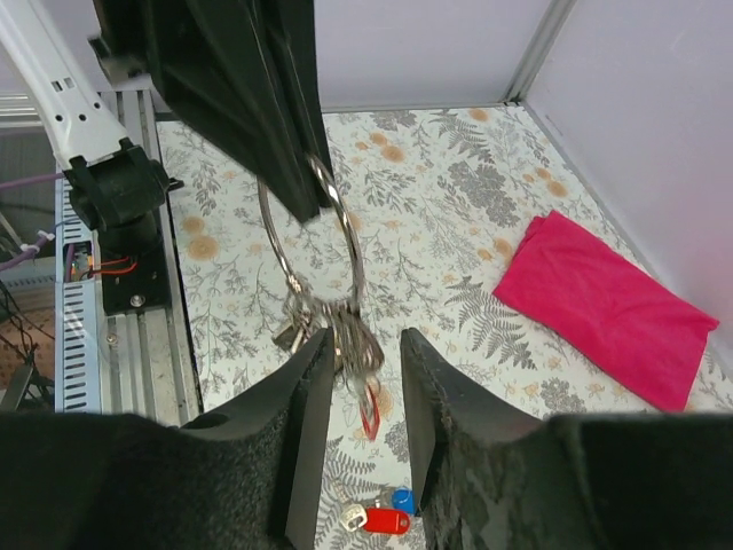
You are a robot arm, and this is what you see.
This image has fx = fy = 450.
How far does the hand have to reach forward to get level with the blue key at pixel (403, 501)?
3.7 cm forward.
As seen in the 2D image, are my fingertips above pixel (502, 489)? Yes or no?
Yes.
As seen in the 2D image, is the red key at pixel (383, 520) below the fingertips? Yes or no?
Yes.
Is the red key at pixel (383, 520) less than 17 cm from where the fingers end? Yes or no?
No
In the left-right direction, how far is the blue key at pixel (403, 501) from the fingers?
3.4 cm right.
